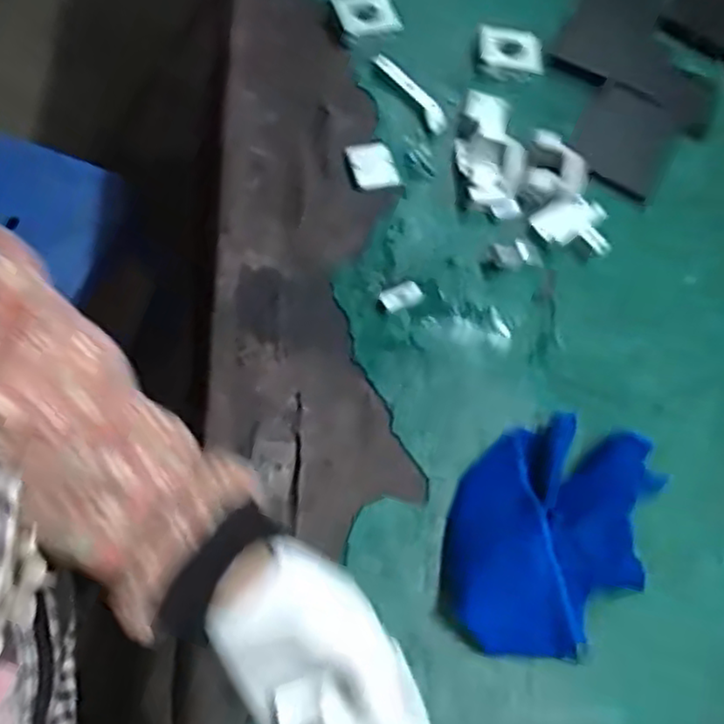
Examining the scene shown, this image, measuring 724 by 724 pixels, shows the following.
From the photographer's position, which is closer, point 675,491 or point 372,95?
point 675,491

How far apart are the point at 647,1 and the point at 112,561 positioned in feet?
2.748

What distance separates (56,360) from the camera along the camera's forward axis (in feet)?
1.047

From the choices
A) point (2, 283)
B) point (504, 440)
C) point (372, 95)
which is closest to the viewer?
point (2, 283)

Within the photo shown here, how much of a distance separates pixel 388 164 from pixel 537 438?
290 mm

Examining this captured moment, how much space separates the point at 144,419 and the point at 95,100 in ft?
6.029

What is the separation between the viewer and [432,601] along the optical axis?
1.718ft

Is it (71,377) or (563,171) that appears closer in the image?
(71,377)

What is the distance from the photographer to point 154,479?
330 mm

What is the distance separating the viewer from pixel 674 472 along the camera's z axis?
585 millimetres

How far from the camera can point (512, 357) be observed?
2.014 feet

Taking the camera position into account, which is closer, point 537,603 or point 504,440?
point 537,603

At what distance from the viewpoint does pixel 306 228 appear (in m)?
0.624

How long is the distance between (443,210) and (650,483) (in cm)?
29.1

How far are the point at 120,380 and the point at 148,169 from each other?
142.1 cm

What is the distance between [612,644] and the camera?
0.521 m

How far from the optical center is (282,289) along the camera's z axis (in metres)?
0.593

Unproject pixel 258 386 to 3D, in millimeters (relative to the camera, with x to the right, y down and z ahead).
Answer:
(-84, 19, 558)

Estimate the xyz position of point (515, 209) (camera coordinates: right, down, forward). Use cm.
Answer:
(14.2, -14.4, 65.7)

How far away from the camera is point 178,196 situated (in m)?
1.561

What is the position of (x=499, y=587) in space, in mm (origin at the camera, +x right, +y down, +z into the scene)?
(95, 157, 513)

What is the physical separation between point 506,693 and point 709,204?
1.580ft

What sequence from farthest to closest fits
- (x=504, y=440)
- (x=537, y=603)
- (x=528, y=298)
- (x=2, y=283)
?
(x=528, y=298), (x=504, y=440), (x=537, y=603), (x=2, y=283)
